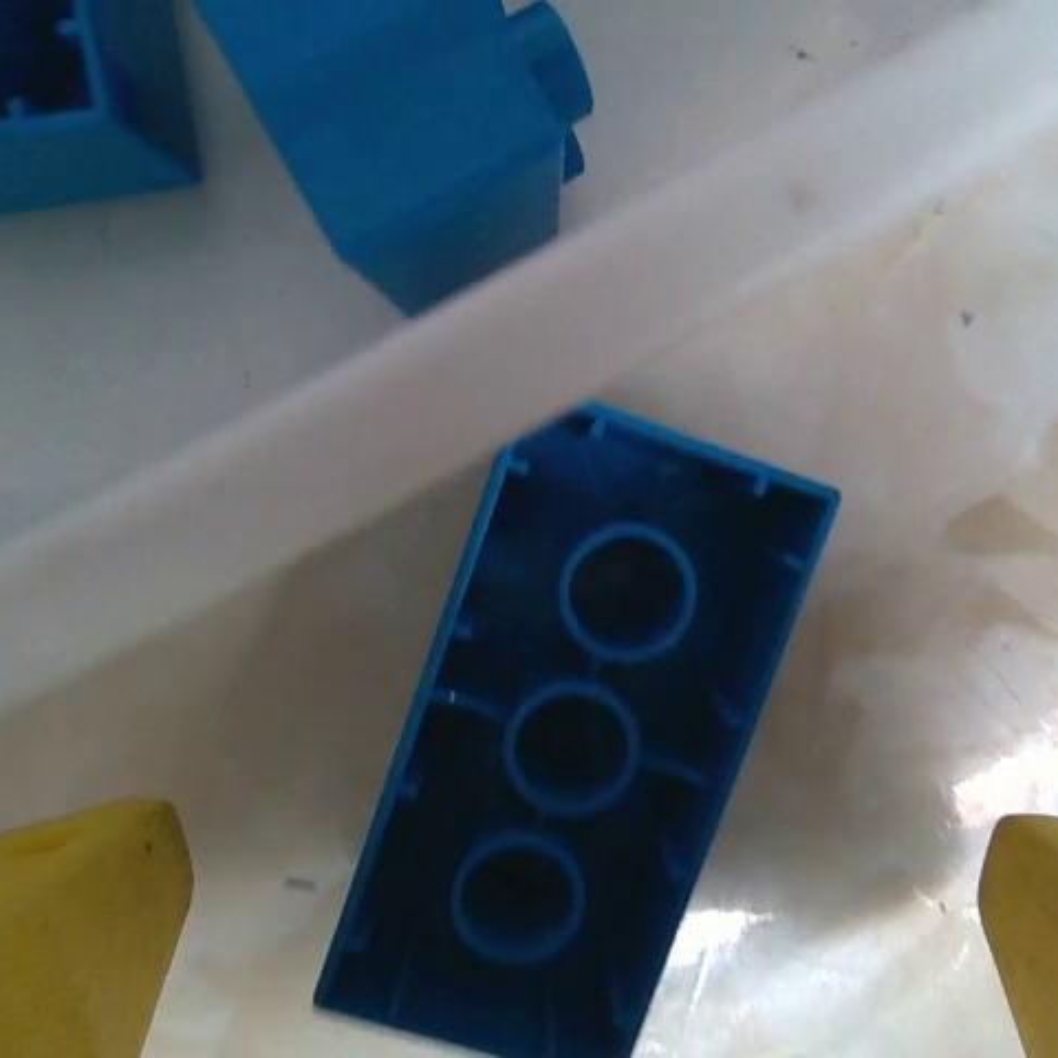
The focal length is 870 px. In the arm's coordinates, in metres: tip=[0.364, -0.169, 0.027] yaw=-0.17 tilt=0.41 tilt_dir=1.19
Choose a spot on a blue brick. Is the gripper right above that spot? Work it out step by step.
Blue brick: at (585, 739)
Where the gripper would land: (587, 852)
Offset right in the image ≈ -0.001 m
Offset up in the image ≈ 0.014 m
Image right, in the arm's axes = (cos(yaw), sin(yaw)) = (cos(-0.17), sin(-0.17)) = (0.986, -0.169)
Image up, in the arm's axes = (-sin(yaw), cos(yaw)) = (0.169, 0.986)
Move = offset right * image right + offset up * image up = -0.001 * (0.986, -0.169) + 0.014 * (0.169, 0.986) = (0.001, 0.014) m
Target = tip + move = (0.364, -0.169) + (0.001, 0.014) = (0.365, -0.155) m
Length of the move = sqrt(0.001^2 + 0.014^2) = 0.014 m
Lined up (within 0.02 m)? 0.014 < 0.02, so yes
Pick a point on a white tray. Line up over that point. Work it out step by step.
White tray: at (331, 419)
Where the gripper would land: (587, 852)
Offset right in the image ≈ -0.029 m
Offset up in the image ≈ 0.047 m
Image right, in the arm's axes = (cos(yaw), sin(yaw)) = (cos(-0.17), sin(-0.17)) = (0.986, -0.169)
Image up, in the arm's axes = (-sin(yaw), cos(yaw)) = (0.169, 0.986)
Move = offset right * image right + offset up * image up = -0.029 * (0.986, -0.169) + 0.047 * (0.169, 0.986) = (-0.021, 0.051) m
Target = tip + move = (0.364, -0.169) + (-0.021, 0.051) = (0.343, -0.118) m
Length of the move = sqrt((-0.021)^2 + 0.051^2) = 0.055 m
Lined up already (within 0.02 m)? 0.055 >= 0.02, so no
